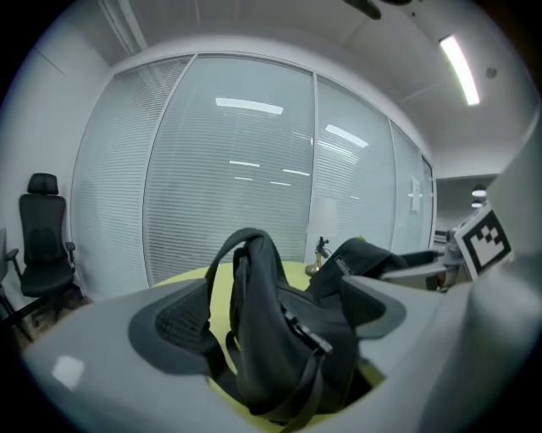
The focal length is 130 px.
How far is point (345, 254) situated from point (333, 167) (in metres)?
0.793

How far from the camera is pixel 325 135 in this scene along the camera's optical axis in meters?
0.813

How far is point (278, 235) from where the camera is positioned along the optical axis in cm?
77.6

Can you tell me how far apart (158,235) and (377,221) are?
5.538 ft

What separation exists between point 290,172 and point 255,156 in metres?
0.238

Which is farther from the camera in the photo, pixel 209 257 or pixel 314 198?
pixel 314 198

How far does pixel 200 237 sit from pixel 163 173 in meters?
0.446

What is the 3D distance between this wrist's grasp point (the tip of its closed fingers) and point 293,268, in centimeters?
60.7

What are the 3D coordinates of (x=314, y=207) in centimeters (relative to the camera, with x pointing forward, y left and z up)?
(58.4, -19.8, 4.2)

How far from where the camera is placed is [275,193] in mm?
760

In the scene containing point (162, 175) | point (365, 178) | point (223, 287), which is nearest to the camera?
point (223, 287)

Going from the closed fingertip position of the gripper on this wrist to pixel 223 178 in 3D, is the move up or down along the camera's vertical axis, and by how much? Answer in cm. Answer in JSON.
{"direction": "up", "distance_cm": 27.0}

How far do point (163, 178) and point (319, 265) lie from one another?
0.997m

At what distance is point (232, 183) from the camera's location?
701 millimetres

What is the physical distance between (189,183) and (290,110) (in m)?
0.832

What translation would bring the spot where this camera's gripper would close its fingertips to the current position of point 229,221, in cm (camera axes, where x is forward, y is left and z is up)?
(59.8, 25.6, 2.2)

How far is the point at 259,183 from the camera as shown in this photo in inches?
28.98

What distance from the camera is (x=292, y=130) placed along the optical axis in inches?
30.01

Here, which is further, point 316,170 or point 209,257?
point 316,170

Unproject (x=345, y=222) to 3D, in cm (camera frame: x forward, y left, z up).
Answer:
(88.4, -55.3, -4.8)

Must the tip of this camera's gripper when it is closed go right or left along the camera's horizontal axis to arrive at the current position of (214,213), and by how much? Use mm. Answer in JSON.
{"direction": "left", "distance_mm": 336}

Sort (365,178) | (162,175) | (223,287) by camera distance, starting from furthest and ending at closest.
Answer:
(365,178) > (162,175) > (223,287)

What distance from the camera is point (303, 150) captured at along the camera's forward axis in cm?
78.7

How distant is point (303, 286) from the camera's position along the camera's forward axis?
0.481 metres

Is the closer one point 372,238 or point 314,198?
point 314,198

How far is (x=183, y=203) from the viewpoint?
642 mm

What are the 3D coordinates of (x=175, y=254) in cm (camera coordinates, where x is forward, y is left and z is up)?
(64.3, 58.1, -23.2)
